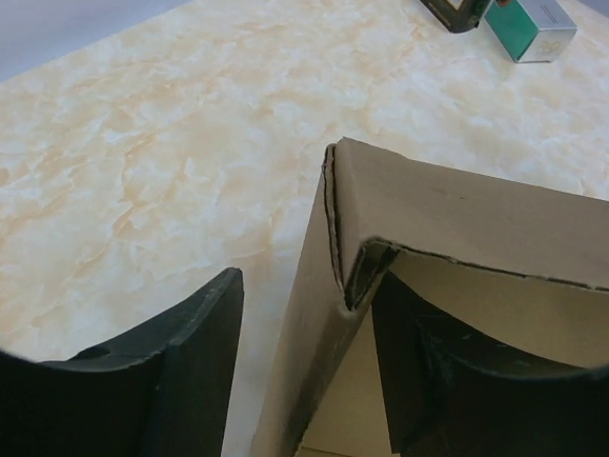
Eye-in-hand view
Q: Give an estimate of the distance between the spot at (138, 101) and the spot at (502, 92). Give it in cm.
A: 34.1 cm
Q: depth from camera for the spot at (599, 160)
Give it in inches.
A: 14.7 in
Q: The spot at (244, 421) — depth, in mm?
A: 230 mm
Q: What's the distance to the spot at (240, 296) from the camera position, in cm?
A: 14.3 cm
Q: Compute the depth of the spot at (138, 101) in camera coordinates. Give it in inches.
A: 13.1 in
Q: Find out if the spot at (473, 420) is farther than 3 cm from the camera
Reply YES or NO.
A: YES
